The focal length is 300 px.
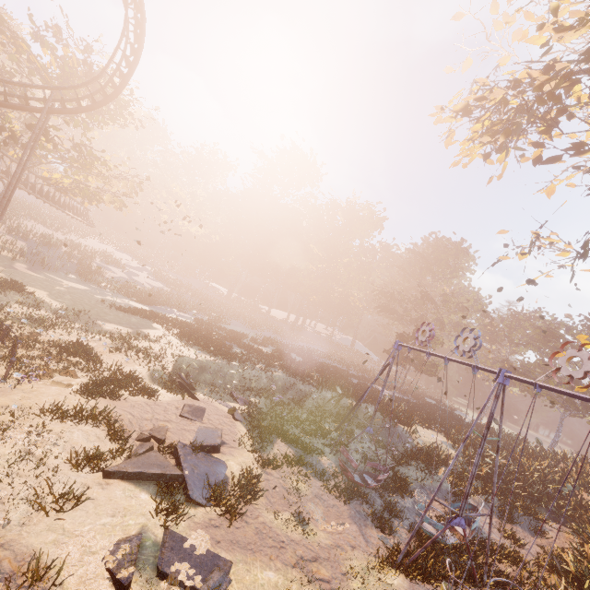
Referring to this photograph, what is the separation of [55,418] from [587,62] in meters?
23.4

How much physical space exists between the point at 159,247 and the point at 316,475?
59198 mm

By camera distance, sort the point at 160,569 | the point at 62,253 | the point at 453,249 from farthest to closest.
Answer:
the point at 453,249 → the point at 62,253 → the point at 160,569

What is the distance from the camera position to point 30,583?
15.3ft

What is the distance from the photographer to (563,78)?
12477 mm

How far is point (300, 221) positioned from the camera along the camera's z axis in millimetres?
66188

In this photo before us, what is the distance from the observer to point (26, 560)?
5062 millimetres

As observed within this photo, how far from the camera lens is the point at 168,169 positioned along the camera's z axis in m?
56.9

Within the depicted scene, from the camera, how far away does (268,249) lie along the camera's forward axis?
2386 inches

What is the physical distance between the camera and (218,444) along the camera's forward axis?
10.9 metres

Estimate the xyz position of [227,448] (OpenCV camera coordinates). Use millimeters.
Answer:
(-2559, 5797, 11141)

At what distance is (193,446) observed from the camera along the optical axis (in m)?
10.2

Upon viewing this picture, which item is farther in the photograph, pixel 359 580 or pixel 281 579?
pixel 359 580

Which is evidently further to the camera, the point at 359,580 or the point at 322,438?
the point at 322,438

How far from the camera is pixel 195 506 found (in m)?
7.70

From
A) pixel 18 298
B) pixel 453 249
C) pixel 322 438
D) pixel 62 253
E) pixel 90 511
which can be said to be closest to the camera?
pixel 90 511

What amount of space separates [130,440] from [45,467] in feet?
9.18

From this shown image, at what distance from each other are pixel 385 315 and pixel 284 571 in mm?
50226

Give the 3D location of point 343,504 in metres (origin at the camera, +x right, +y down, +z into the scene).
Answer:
(1.76, 7.64, 10.75)

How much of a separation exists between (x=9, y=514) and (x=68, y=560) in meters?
1.54

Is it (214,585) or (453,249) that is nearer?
(214,585)

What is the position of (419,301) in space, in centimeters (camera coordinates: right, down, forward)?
(2027, 112, 4788)

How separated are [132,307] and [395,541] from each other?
88.8 ft
